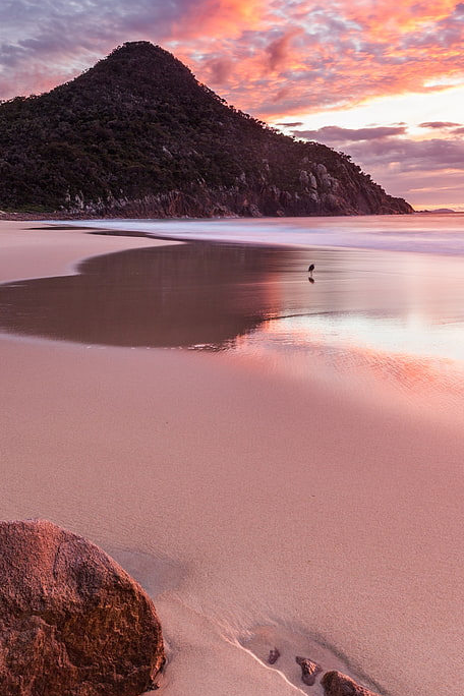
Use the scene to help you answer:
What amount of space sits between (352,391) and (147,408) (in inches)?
66.6

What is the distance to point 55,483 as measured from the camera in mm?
3625

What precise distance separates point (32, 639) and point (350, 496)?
209 centimetres

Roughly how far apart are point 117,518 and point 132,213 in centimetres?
7161

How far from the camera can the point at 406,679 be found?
7.91 ft

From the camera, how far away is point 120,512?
339 cm

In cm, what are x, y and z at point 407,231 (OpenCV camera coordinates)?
(957, -660, 3707)

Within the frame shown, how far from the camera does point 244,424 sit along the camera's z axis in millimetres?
4655

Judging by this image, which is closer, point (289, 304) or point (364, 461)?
point (364, 461)

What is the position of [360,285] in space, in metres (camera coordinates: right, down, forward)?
(2.38, -1.25, 12.75)

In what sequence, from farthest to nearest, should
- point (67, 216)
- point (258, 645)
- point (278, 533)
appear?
point (67, 216) → point (278, 533) → point (258, 645)

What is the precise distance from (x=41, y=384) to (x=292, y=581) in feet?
10.2

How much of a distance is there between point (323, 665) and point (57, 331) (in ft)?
18.8

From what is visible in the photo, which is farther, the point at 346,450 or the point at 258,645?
the point at 346,450

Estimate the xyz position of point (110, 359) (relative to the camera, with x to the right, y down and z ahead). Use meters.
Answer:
(-1.16, 0.08, 6.29)

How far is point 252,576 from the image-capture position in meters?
2.93

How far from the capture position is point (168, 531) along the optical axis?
3249mm

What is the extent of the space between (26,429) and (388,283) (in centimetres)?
995

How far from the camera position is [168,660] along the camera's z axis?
7.94 feet

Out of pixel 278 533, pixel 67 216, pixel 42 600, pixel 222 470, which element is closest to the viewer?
pixel 42 600

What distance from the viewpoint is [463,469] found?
13.4 feet

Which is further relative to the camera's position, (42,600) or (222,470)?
(222,470)

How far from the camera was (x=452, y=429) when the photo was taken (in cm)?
472
